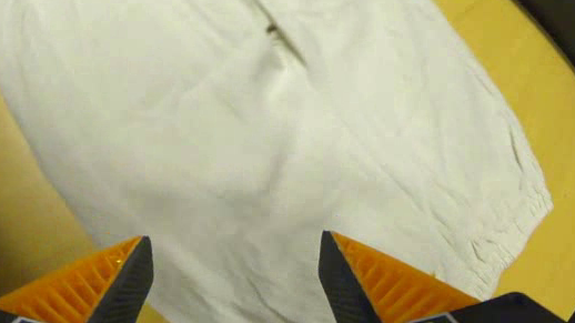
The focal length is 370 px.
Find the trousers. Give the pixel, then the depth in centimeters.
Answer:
(234, 61), 23.8 centimeters

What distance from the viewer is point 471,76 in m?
0.338

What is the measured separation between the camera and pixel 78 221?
17.6 centimetres

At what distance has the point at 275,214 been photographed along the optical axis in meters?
0.217

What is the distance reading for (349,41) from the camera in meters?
0.282

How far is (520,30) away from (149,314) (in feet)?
2.009

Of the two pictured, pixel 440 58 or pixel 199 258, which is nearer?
pixel 199 258

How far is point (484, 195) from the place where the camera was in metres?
0.286

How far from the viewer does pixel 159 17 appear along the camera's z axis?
228 millimetres

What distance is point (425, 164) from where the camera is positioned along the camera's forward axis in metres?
0.269

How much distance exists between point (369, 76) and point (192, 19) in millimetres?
149

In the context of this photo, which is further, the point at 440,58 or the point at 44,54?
the point at 440,58

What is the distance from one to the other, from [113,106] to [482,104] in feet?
1.105

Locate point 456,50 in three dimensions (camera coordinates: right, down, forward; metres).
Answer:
(0.192, -0.127, 0.345)

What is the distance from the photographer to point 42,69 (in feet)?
0.620

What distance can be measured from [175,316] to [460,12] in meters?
0.492

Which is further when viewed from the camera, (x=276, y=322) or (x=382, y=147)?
(x=382, y=147)

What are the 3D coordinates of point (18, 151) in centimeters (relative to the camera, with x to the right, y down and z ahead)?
(-16.1, 0.2, 17.2)
